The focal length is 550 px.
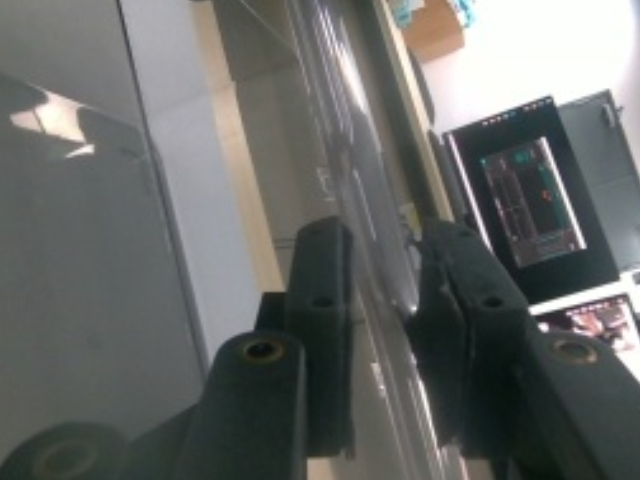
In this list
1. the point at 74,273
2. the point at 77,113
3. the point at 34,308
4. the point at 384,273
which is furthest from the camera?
the point at 77,113

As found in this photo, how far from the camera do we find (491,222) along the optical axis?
1691 mm

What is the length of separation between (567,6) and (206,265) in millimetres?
4257

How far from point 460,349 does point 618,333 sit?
168.7 cm

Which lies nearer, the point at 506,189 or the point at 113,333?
the point at 113,333

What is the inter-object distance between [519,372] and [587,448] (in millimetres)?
20

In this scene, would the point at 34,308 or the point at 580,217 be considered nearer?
the point at 34,308

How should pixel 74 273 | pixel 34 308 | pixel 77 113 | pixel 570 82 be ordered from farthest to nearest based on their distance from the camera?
1. pixel 570 82
2. pixel 77 113
3. pixel 74 273
4. pixel 34 308

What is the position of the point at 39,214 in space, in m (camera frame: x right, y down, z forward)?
(-0.111, -0.010, 0.222)

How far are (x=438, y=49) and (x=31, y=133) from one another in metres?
3.83

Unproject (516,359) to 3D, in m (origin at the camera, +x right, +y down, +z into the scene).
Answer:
(0.026, 0.016, 0.073)

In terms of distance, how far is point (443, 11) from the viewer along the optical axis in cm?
362.1

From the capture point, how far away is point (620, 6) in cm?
371.6

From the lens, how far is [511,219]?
65.80 inches

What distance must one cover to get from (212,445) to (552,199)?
1737 mm

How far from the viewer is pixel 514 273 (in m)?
1.66

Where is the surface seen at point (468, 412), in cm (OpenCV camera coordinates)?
(2.1, 2.4, 7.8)

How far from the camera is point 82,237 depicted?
24.1 centimetres

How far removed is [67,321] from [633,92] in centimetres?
429.5

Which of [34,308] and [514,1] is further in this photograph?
[514,1]

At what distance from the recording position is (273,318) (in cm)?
8.2

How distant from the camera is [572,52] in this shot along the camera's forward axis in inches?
149.37

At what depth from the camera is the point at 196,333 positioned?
0.978 feet
